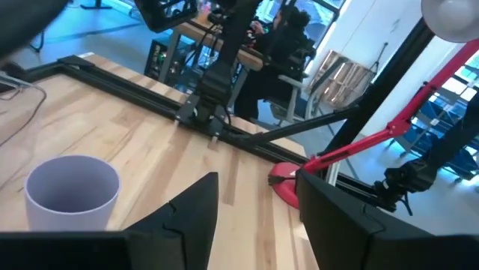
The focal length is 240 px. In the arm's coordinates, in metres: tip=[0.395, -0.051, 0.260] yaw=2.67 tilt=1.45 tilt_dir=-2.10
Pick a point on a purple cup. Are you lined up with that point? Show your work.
Purple cup: pixel (72, 192)
Spot straight below the gripper: below the picture
Gap right in the picture ≈ -0.136 m
Gap up in the picture ≈ 0.121 m
Picture right, in the arm's axes = (cos(yaw), sin(yaw)) = (cos(2.67), sin(2.67)) = (-0.891, 0.454)
Picture up, in the arm's axes = (-sin(yaw), cos(yaw)) = (-0.454, -0.891)
Move = gap right × picture right + gap up × picture up = -0.136 × (-0.891, 0.454) + 0.121 × (-0.454, -0.891) = (0.066, -0.170) m
New position = tip + move = (0.395, -0.051) + (0.066, -0.170) = (0.461, -0.221) m
Length of the move = √(0.066² + (-0.170)²) = 0.182 m
Lined up (within 0.02 m)? 0.182 ≥ 0.02, so no
